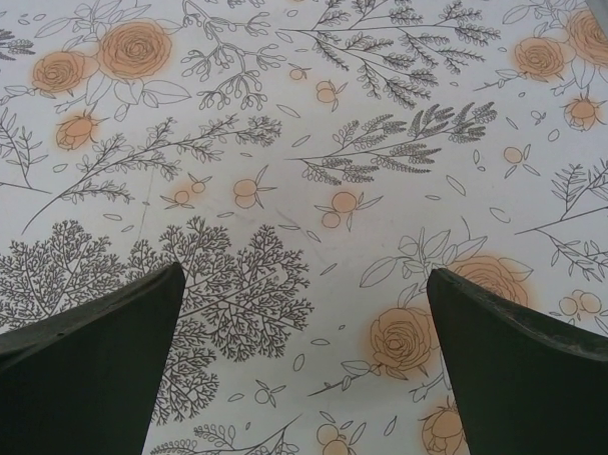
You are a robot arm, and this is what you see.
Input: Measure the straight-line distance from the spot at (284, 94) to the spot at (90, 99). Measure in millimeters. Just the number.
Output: 101
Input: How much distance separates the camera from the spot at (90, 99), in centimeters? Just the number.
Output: 20.4
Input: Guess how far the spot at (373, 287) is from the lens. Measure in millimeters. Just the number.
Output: 176
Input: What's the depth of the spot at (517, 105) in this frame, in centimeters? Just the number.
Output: 20.4
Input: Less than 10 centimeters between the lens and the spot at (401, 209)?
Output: no
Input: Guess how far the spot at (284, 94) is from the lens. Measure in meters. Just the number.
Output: 0.205
